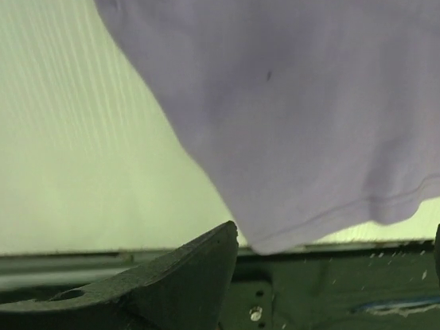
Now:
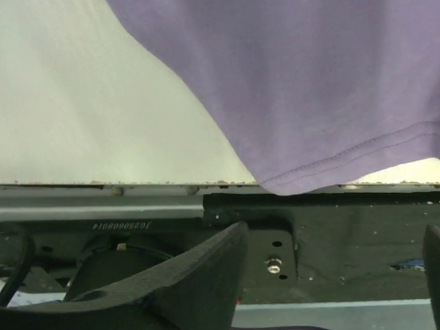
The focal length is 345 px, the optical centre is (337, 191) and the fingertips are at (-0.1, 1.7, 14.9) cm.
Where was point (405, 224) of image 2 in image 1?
[356, 274]
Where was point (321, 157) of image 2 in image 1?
[296, 223]
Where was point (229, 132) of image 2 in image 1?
[231, 203]
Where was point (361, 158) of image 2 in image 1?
[323, 223]
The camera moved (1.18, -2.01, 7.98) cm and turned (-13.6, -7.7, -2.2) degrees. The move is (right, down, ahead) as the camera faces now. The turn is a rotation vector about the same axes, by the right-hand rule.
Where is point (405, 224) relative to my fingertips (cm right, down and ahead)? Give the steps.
In image 1: (356, 274)
Lens distortion: small
With the camera's turn undone = (356, 274) rotated by (13.6, 7.7, 2.2) degrees = (401, 193)
Shift in y = 193 - 224 = -31 px
Pixels from centre = 193 - 191 = 2 px
Depth = (focal length · move down - pixels from centre · move ahead) / shift = (345 · (-2.01) - 2 · 7.98) / (-31) = (-693.45 - 15.96) / (-31) = -709.41 / (-31) = 22.9 cm
Right of the camera = (x - centre x) · depth / focal length = (405 - 337) · 22.9 / 345 = 4.5 cm
Down from the camera = (y - centre y) · depth / focal length = (224 - 191) · 22.9 / 345 = 2.2 cm
Offset = (right, down, depth) - fingertips = (4.5, 2.2, 22.9) - (-0.1, 1.7, 14.9) = (4.6, 0.5, 8.0) cm
Between the fingers? no
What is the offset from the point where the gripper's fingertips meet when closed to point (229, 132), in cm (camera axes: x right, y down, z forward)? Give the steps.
In image 1: (231, 203)
Lens distortion: small
With the camera's turn undone = (231, 203) rotated by (13.6, 7.7, 2.2) degrees = (280, 118)
Shift in x = 280 - 229 = 51 px
Pixels from centre = 280 - 337 = -57 px
Depth = (focal length · move right - pixels from centre · move ahead) / shift = (345 · 1.18 - (-57) · 7.98) / 51 = (407.1 - (-454.86)) / 51 = 861.96 / 51 = 16.9 cm
Right of the camera = (x - centre x) · depth / focal length = (229 - 337) · 16.9 / 345 = -5.3 cm
Down from the camera = (y - centre y) · depth / focal length = (132 - 191) · 16.9 / 345 = -2.9 cm
Offset = (right, down, depth) - fingertips = (-5.3, -2.9, 16.9) - (-0.1, 1.7, 14.9) = (-5.2, -4.6, 2.0) cm
Between the fingers? no
